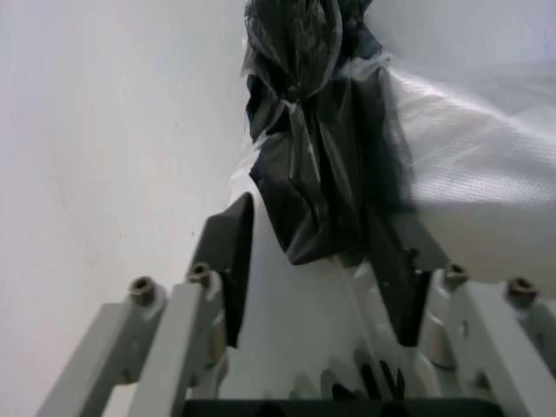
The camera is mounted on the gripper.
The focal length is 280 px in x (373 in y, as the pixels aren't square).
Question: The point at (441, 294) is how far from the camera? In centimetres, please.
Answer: ~8.3 centimetres

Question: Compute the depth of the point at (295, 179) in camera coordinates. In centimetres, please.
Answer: ~12.9 centimetres

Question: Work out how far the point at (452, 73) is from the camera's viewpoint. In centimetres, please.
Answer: ~13.3 centimetres

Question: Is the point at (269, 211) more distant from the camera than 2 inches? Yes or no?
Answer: Yes

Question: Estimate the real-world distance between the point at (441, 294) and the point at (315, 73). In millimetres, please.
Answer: ~79 millimetres

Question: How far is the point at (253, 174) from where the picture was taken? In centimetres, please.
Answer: ~14.2 centimetres

